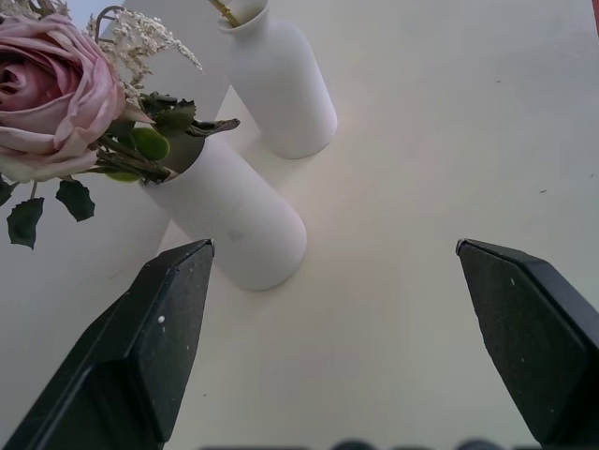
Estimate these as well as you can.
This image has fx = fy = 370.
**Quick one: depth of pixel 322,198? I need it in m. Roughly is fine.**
around 0.35 metres

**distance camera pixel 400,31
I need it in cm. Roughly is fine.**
around 42 centimetres

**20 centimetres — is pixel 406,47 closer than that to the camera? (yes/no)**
no

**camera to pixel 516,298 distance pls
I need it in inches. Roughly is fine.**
around 3 inches

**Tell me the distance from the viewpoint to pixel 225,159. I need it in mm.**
around 235 millimetres

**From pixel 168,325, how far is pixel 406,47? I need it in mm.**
around 427 millimetres

